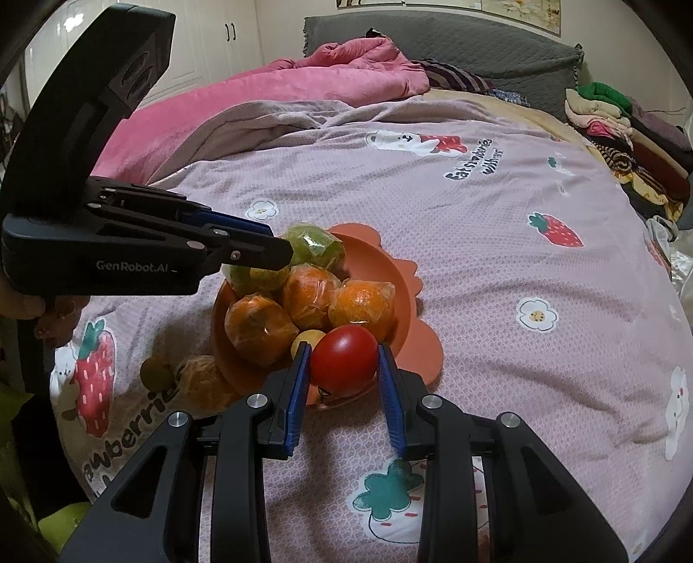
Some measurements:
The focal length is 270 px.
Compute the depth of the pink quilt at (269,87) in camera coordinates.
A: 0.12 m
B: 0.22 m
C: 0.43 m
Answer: C
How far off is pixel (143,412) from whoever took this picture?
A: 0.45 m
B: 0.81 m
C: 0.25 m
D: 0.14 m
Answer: D
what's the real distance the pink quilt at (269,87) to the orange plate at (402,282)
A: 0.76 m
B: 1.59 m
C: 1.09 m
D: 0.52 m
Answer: D
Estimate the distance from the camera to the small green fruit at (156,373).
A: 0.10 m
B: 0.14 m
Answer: B
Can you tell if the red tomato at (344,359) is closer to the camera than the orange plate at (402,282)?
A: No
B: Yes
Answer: B
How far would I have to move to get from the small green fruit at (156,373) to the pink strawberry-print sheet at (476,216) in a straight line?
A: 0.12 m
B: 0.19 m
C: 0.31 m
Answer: C
